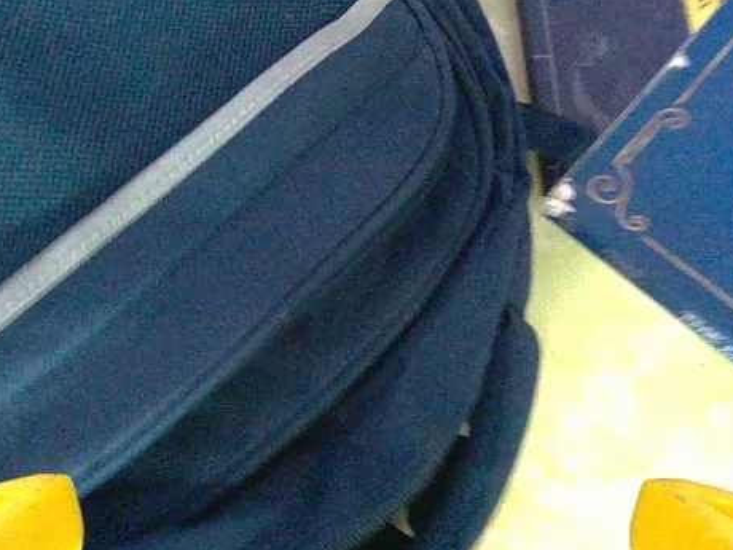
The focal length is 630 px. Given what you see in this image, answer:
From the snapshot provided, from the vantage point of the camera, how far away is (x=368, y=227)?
0.203 meters

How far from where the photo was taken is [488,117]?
237mm

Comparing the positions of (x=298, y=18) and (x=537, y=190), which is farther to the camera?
(x=537, y=190)

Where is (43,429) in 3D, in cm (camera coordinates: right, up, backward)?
(-9.0, -4.3, -17.0)

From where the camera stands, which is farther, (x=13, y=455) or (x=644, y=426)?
(x=644, y=426)

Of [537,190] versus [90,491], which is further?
[537,190]

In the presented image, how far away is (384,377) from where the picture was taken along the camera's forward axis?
0.204 meters

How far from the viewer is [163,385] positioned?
7.13 inches

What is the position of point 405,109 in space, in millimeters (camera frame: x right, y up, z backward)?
(13, 57, -214)

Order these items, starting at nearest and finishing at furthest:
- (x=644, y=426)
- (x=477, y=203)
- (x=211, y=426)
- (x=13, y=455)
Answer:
(x=13, y=455), (x=211, y=426), (x=477, y=203), (x=644, y=426)

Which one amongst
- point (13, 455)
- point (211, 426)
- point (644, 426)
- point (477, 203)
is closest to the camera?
point (13, 455)

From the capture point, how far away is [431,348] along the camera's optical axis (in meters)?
0.202

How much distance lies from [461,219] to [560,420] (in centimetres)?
10.8

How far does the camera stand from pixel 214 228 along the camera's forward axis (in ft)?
0.629

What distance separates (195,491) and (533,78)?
230mm

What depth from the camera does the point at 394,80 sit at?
215 mm

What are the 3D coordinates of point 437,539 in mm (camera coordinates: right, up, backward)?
(21, -80, -189)

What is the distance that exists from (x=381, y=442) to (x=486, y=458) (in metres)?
0.033

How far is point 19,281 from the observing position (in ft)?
0.590

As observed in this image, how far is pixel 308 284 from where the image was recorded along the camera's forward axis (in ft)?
0.637

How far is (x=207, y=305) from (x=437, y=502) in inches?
3.68

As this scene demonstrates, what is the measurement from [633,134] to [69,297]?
0.159 meters
